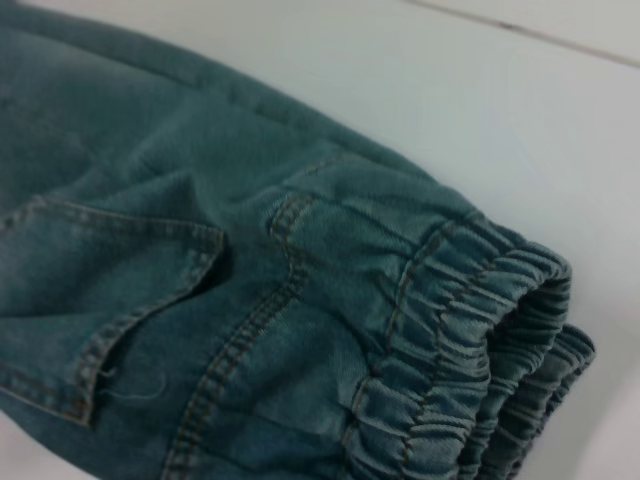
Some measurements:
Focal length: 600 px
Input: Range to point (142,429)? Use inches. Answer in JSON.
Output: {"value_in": 9.4}
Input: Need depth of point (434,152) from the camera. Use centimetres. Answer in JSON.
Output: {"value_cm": 32.1}
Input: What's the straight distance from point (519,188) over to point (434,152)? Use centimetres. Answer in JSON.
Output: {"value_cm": 4.8}
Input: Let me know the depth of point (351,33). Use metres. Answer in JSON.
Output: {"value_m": 0.380}
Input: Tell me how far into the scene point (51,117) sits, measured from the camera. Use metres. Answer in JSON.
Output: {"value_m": 0.364}
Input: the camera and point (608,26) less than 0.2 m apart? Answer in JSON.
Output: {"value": false}
